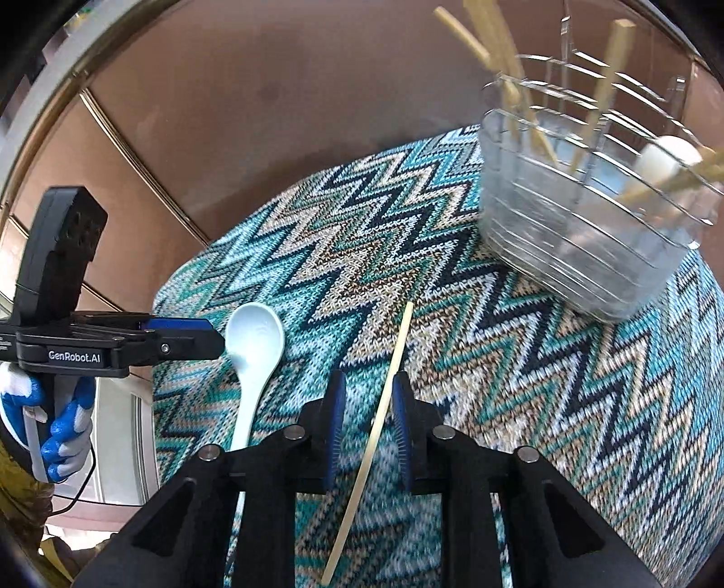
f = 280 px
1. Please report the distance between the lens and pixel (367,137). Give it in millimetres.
about 276 millimetres
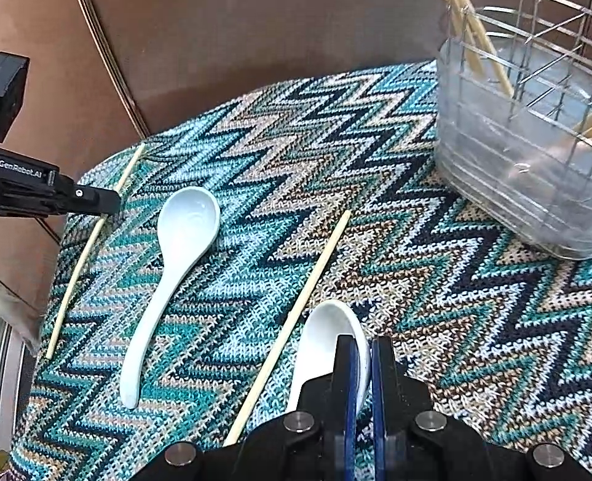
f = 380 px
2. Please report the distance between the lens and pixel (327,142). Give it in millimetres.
about 301 millimetres
